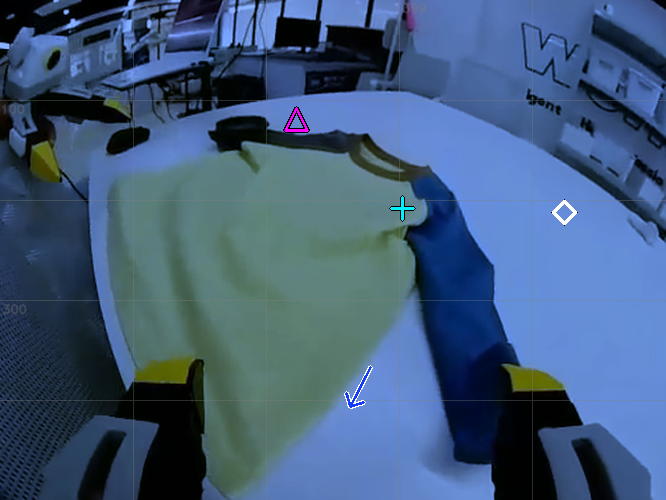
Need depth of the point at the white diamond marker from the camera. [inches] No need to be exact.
16 in
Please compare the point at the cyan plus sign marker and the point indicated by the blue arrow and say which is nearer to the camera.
the point indicated by the blue arrow
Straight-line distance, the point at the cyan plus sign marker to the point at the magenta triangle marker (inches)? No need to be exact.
15 in
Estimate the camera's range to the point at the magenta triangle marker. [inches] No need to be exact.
22 in
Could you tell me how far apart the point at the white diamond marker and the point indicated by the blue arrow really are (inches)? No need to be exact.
21 in
